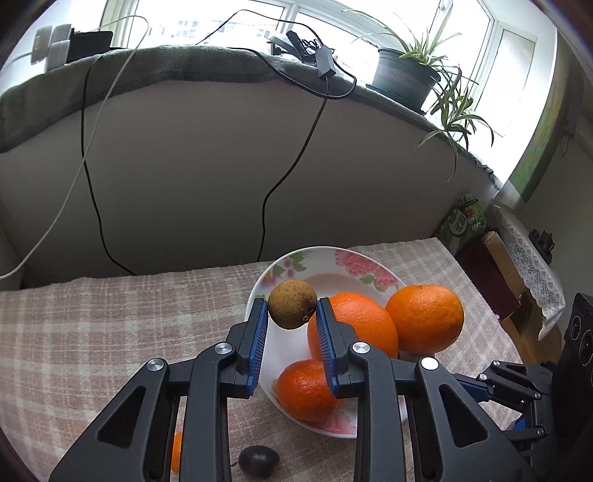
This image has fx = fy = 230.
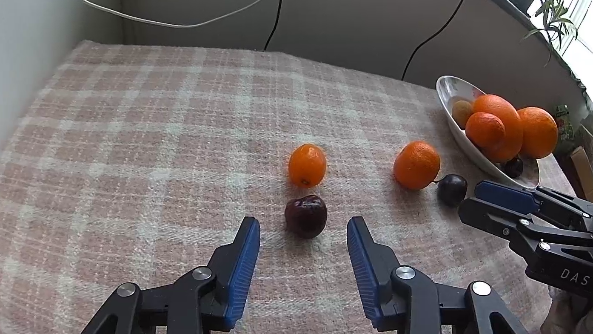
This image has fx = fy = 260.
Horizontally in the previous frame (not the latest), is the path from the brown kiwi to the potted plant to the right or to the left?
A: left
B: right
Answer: B: right
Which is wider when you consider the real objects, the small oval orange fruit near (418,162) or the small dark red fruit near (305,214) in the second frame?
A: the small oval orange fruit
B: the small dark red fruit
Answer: A: the small oval orange fruit
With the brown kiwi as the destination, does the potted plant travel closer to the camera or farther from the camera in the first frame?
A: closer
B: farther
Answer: A: closer
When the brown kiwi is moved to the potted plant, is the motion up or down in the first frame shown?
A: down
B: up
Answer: B: up
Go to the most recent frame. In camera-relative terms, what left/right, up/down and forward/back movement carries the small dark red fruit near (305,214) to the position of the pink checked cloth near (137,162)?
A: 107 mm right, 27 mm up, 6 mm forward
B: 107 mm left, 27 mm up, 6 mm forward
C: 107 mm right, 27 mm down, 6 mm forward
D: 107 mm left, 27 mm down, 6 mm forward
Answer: B: 107 mm left, 27 mm up, 6 mm forward
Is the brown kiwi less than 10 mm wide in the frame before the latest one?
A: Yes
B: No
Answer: B: No
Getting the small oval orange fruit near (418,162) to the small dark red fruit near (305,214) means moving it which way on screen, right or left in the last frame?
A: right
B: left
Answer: B: left
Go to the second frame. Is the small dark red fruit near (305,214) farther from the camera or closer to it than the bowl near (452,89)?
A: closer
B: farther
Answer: A: closer
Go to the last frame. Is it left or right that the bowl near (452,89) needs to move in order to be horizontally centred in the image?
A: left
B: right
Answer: A: left
